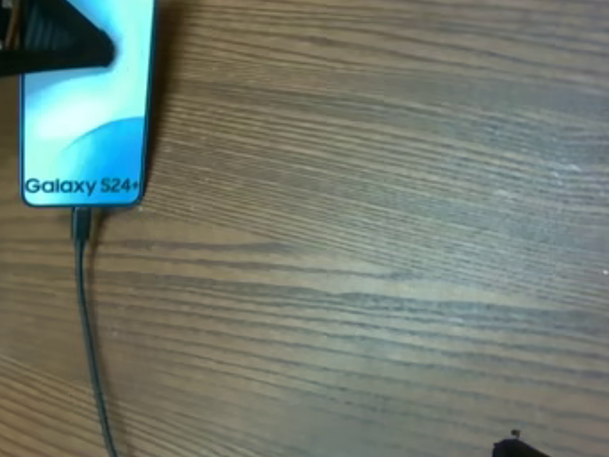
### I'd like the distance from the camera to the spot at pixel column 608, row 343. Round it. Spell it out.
thirty centimetres

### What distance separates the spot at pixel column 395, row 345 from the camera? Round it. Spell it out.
thirty-two centimetres

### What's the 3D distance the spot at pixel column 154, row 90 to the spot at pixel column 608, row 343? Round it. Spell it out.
twenty-nine centimetres

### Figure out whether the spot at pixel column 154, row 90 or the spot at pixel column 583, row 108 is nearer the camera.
the spot at pixel column 583, row 108

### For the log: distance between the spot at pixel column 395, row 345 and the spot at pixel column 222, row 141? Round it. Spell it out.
sixteen centimetres

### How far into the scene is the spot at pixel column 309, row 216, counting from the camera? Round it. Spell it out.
thirty-four centimetres

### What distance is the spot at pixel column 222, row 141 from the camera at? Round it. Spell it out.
thirty-six centimetres

